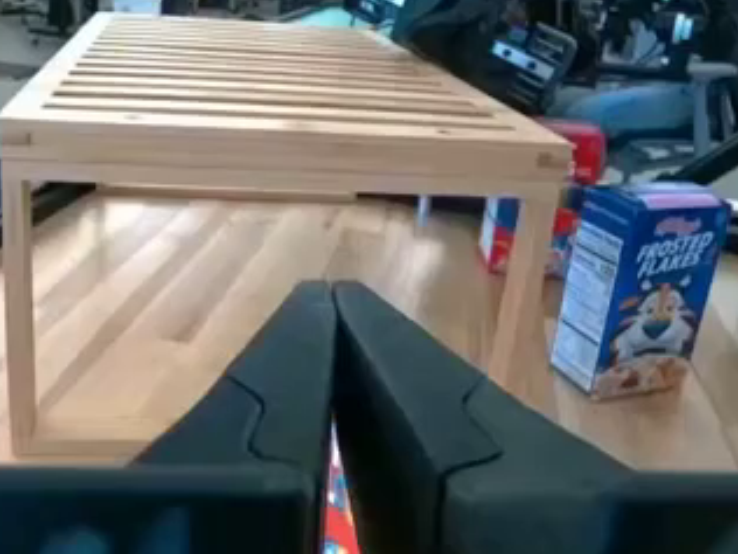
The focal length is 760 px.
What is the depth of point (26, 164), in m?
0.31
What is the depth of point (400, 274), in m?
0.59
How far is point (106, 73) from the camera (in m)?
0.41
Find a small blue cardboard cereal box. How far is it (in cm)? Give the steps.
Pixel: (650, 234)
Opposite edges: (610, 396), (663, 183)
Size in pixels = sqrt((663 - 610)**2 + (396 - 183)**2) = 219 px
Actual size ~ 12.9 cm
Depth = focal length * actual size / size in pixels = 760 * 12.9 / 219 = 44.8 cm
